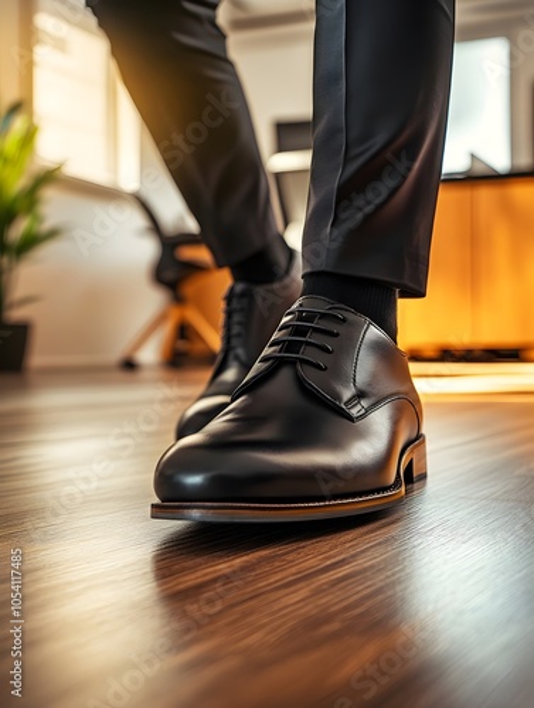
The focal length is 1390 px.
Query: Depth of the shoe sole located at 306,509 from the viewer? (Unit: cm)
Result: 96 cm
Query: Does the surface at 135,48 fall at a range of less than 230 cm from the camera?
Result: yes
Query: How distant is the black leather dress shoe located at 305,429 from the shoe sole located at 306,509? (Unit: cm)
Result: 6 cm
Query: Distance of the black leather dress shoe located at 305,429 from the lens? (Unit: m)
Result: 1.00 m
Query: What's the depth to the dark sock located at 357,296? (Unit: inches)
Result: 44 in
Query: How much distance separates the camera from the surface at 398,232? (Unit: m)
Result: 1.11 m
